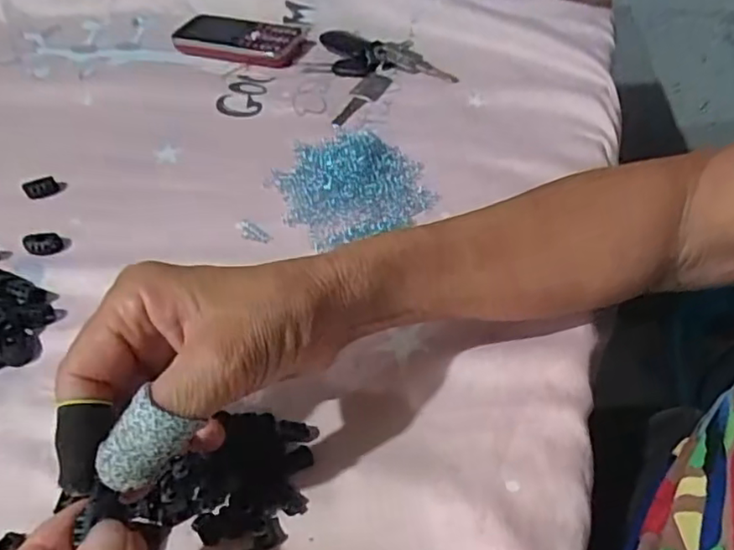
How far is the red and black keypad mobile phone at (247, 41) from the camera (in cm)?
57.5
